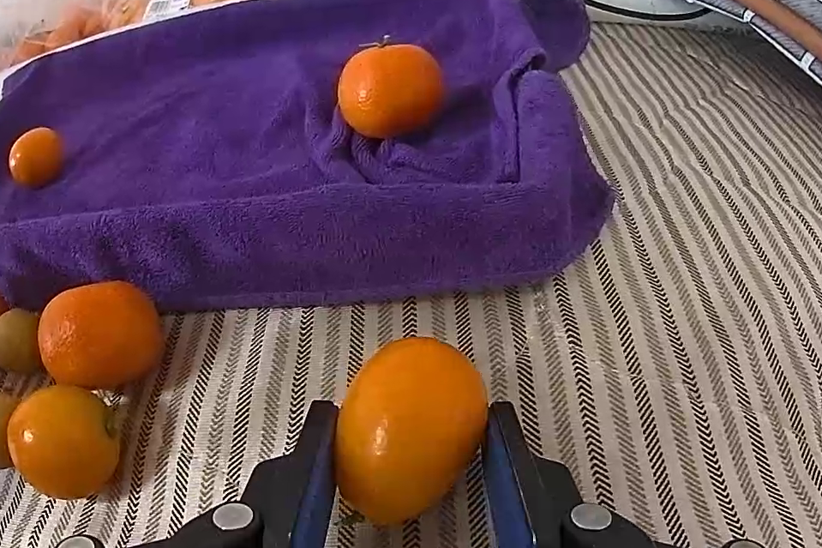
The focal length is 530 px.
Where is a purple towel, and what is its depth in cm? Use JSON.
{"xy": [218, 180], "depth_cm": 20.7}
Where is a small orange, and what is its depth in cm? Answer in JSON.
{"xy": [412, 412], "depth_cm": 10.3}
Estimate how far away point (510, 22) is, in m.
0.220
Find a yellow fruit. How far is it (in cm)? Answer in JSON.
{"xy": [65, 451], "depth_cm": 11.4}
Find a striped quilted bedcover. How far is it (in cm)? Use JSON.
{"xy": [775, 351], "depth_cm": 13.4}
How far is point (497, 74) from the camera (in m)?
0.205
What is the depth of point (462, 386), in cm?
11.0
